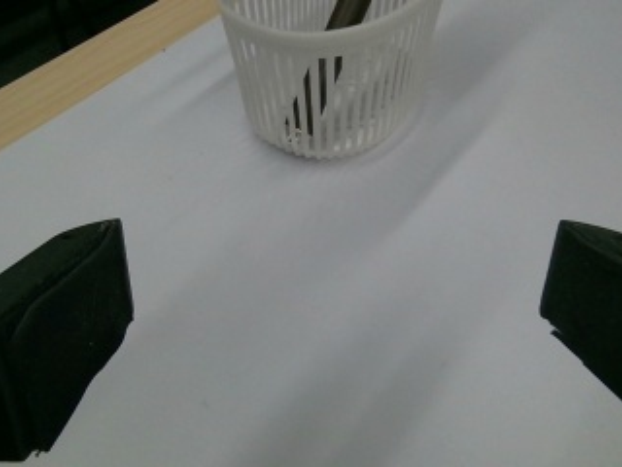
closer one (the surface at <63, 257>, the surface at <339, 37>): the surface at <63, 257>
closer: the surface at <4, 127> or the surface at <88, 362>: the surface at <88, 362>
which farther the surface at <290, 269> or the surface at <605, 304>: the surface at <290, 269>
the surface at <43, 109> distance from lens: 33 centimeters
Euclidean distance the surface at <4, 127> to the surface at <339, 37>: 29 centimeters
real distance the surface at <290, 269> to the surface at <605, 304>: 16 centimeters
